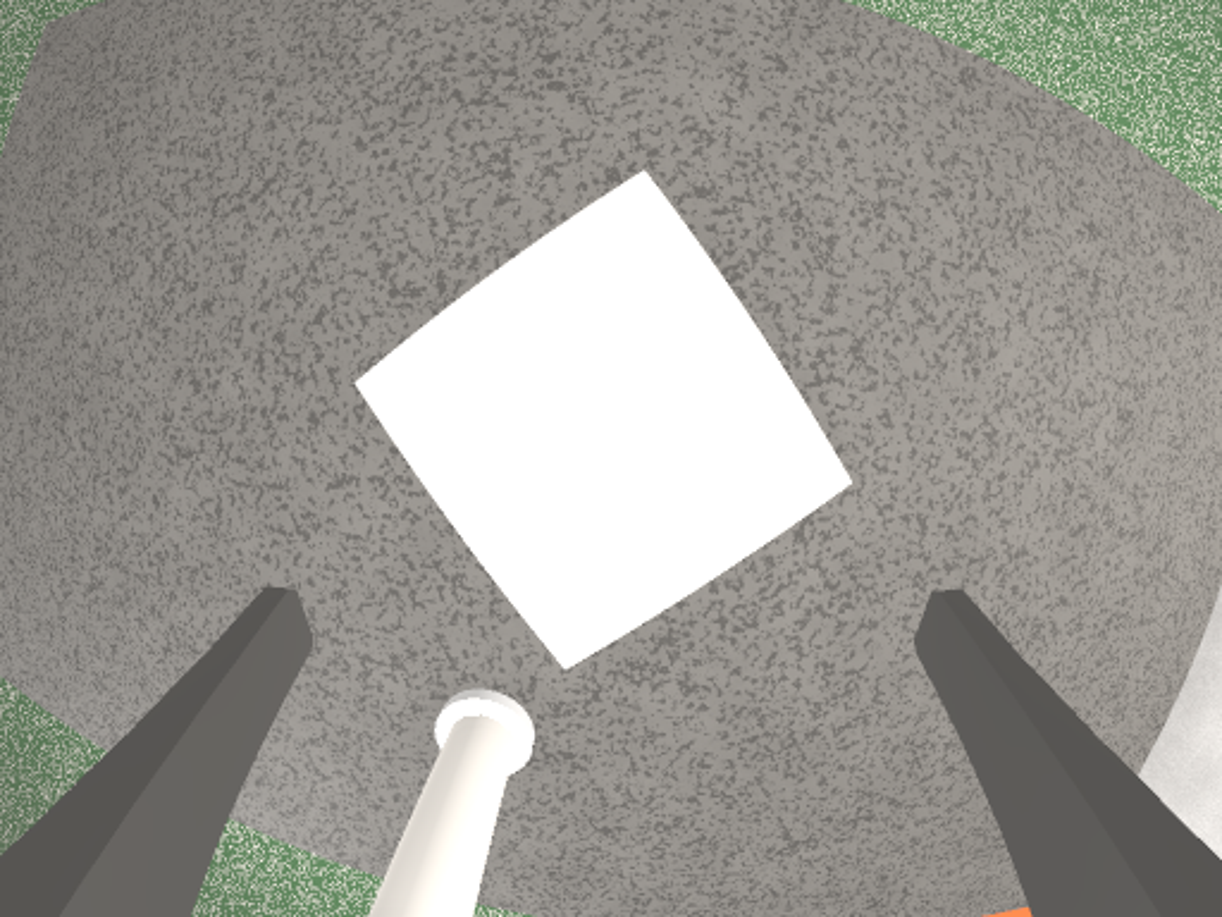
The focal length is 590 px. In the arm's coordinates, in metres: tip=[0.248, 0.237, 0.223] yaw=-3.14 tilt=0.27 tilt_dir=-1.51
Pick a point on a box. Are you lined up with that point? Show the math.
Box: pixel (605, 423)
Where the gripper would land: (621, 429)
Offset right in the image ~ -0.011 m
Offset up in the image ~ 0.004 m
Image right, in the arm's axes = (cos(yaw), sin(yaw)) = (cos(-3.14), sin(-3.14)) = (-1.000, -0.002)
Image up, in the arm's axes = (-sin(yaw), cos(yaw)) = (0.002, -1.000)
Move = offset right * image right + offset up * image up = -0.011 * (-1.000, -0.002) + 0.004 * (0.002, -1.000) = (0.011, -0.004) m
Goal = tip + move = (0.248, 0.237) + (0.011, -0.004) = (0.259, 0.233) m
Distance to move = sqrt(0.011**2 + (-0.004)**2) = 0.012 m
Lined up (within 0.02 m)? 0.012 < 0.02, so yes
